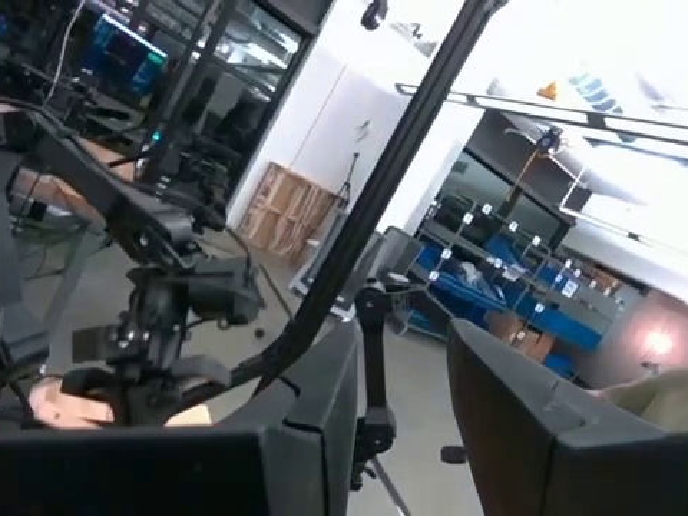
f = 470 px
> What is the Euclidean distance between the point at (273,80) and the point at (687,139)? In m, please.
3.6
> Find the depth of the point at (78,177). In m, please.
0.5
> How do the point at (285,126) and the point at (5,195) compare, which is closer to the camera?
point at (5,195)
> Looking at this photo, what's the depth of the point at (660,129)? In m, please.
2.4
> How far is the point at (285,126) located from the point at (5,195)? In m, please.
4.4
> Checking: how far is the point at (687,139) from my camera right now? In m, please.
2.3
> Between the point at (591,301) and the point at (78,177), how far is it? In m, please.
5.5
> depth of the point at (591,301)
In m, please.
5.0
